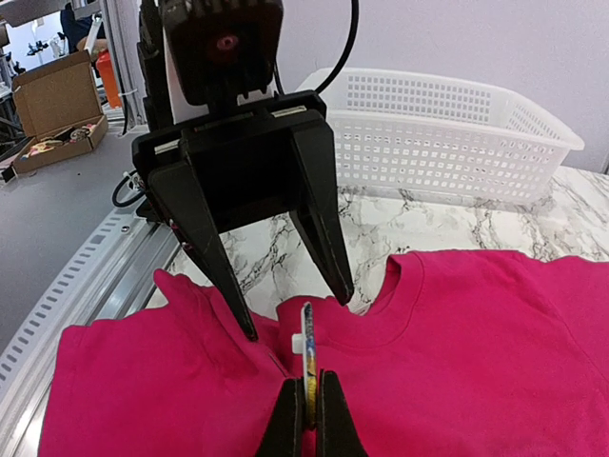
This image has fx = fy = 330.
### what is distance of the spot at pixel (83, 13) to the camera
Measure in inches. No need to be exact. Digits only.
23

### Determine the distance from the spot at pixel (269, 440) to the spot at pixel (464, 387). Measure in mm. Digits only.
189

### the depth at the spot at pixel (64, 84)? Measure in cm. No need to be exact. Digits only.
54

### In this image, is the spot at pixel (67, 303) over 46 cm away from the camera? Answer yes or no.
no

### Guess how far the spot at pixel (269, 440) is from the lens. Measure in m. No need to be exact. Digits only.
0.06

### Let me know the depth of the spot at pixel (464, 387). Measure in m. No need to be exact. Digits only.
0.19

